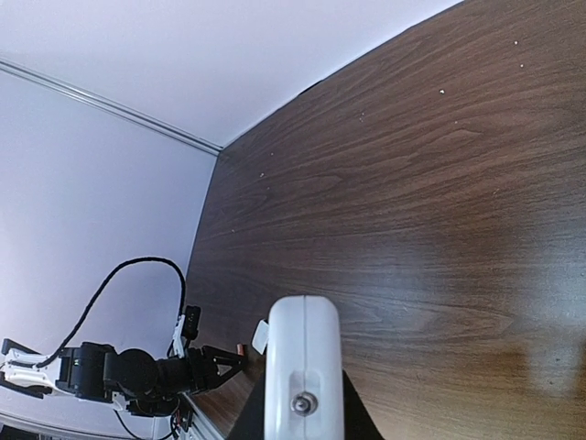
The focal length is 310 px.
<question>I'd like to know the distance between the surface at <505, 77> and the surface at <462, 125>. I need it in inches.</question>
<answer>I'd say 3.1 inches.</answer>
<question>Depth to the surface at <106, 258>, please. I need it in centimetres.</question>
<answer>Roughly 77.9 centimetres.</answer>
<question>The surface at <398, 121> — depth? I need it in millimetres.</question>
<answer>380 millimetres.</answer>
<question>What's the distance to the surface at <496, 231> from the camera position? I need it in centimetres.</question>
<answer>Roughly 23.8 centimetres from the viewpoint.</answer>
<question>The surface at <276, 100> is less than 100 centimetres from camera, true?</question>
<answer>yes</answer>
